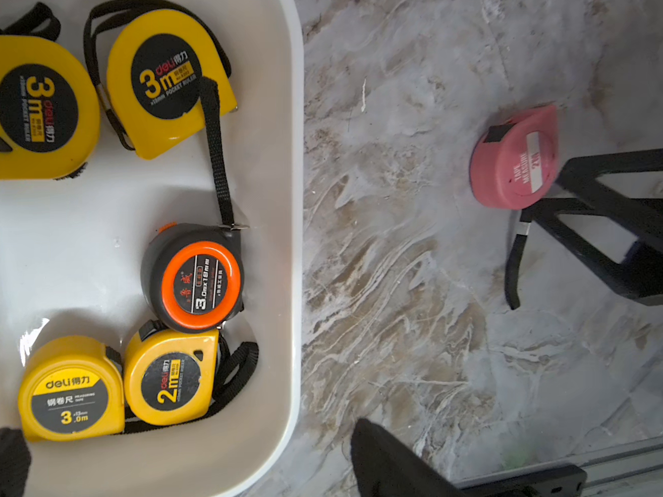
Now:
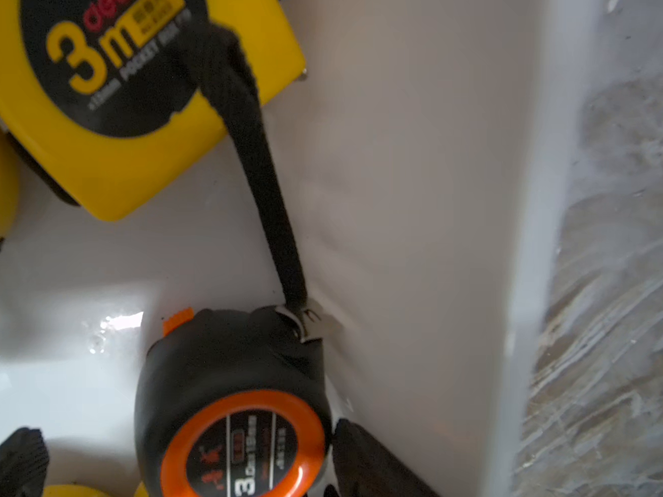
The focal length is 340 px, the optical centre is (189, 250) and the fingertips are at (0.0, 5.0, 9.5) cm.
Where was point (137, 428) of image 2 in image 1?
[146, 266]
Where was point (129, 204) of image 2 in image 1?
[157, 152]
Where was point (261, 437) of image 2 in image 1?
[210, 273]
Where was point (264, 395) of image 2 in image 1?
[214, 246]
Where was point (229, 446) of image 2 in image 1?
[195, 275]
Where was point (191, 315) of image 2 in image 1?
[175, 224]
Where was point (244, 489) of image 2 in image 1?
[200, 305]
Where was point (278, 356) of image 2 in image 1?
[220, 232]
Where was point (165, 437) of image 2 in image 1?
[165, 261]
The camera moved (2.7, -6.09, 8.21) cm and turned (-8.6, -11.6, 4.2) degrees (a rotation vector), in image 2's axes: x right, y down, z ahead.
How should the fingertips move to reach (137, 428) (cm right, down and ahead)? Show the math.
Same point in image 1: (146, 266)
Lens distortion: small
With the camera's turn undone = (146, 266) rotated by (8.6, 11.6, -4.2) degrees = (215, 215)
Parallax in y = 215 − 428 = -213 px
Pixels from centre = 215 − 250 = -35 px
Depth = (focal length × move down − pixels from centre × move ahead) / parallax = (340 × (-6.09) − (-35) × 8.21) / (-213) = (-2070.6 − (-287.35)) / (-213) = -1783.25 / (-213) = 8.4 cm
Right of the camera ≈ -1.3 cm
Down from the camera ≈ 4.1 cm
Offset = (right, down, depth) − fingertips = (-1.3, 4.1, 8.4) − (0.0, 5.0, 9.5) = (-1.3, -0.9, -1.1) cm
Between the fingers? maybe
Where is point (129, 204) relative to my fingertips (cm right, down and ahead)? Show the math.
Same point in image 1: (157, 152)
Lens distortion: small, but non-square pixels can throw off triangulation
Depth ≈ 7.7 cm
Right of the camera = (x − centre x) × depth / focal length = (129 − 189) × 7.7 / 340 = -1.4 cm
Down from the camera = (y − centre y) × depth / focal length = (204 − 250) × 7.7 / 340 = -1.0 cm
Offset = (right, down, depth) − fingertips = (-1.4, -1.0, 7.7) − (0.0, 5.0, 9.5) = (-1.4, -6.0, -1.8) cm
Between the fingers? no
